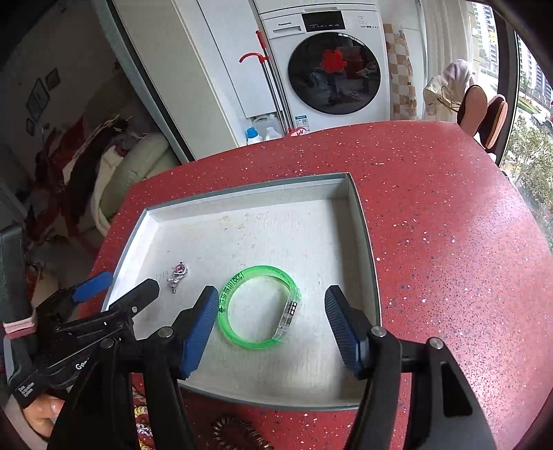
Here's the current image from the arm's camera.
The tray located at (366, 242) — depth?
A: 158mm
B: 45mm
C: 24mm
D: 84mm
A
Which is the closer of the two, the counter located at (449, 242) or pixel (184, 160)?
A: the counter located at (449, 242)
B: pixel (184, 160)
A
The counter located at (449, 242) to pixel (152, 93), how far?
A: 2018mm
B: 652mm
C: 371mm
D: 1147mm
D
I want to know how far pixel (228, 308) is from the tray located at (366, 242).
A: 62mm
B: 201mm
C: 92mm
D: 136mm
D
